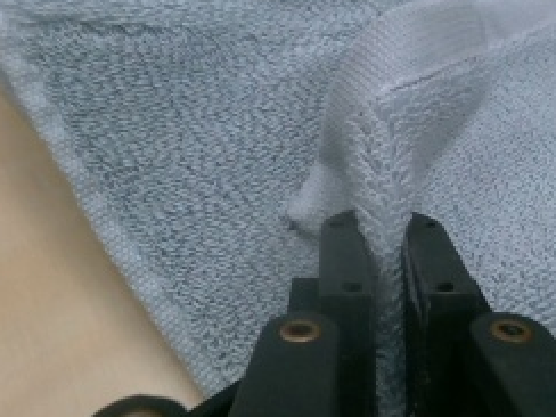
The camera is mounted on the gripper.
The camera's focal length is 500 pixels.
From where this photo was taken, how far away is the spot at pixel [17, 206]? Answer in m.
About 0.125 m

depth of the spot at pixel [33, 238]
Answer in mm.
About 121 mm

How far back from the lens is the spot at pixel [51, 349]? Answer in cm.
About 10.8 cm

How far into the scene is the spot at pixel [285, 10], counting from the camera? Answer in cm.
About 17.3 cm

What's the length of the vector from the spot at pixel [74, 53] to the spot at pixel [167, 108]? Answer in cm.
About 2.6 cm

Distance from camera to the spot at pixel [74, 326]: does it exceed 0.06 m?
Yes

